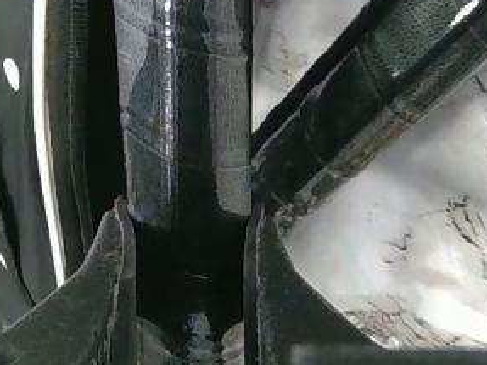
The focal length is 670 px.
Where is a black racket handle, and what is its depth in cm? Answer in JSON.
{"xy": [179, 36], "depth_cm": 11.1}
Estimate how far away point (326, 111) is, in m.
0.145
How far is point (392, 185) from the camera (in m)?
0.171
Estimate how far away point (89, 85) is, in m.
0.151
